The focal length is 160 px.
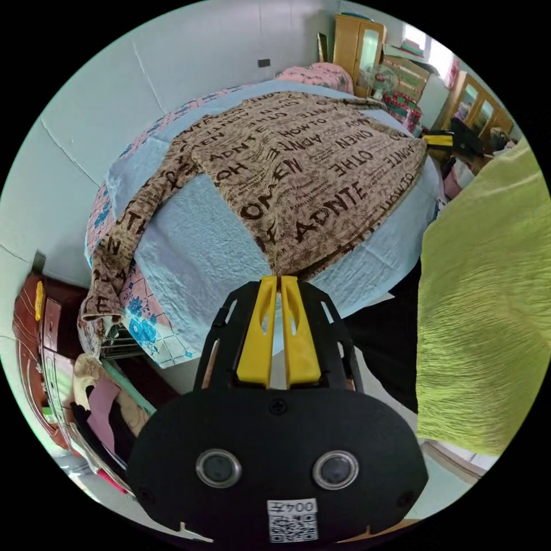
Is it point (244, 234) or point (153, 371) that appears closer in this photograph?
point (244, 234)

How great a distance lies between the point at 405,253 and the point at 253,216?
33.2 cm

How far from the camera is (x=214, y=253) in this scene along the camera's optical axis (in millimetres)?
305

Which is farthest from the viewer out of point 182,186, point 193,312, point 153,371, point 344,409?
point 153,371

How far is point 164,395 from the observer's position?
0.998 m

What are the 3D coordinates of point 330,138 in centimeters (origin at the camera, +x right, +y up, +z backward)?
(16.3, 42.9, -36.2)

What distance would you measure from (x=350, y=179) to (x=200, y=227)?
0.366 metres

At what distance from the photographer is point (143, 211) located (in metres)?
0.288

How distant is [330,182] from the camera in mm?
316

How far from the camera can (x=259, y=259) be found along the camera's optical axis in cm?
29.6

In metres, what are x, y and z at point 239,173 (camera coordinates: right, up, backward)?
(-0.090, 0.254, -0.332)

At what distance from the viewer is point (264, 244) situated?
0.289 metres

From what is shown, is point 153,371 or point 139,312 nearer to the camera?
point 139,312

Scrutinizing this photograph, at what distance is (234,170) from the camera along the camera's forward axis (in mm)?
333

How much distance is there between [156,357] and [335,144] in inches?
29.03

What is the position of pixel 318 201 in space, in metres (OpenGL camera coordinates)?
(0.085, 0.160, -0.304)

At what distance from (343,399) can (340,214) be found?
324mm

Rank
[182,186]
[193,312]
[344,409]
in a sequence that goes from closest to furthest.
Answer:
1. [344,409]
2. [193,312]
3. [182,186]

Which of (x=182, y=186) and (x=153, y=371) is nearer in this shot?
(x=182, y=186)

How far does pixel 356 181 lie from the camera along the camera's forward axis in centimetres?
31.9

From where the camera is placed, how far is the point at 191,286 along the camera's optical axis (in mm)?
280

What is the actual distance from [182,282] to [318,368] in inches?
11.69

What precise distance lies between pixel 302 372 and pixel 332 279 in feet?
0.787
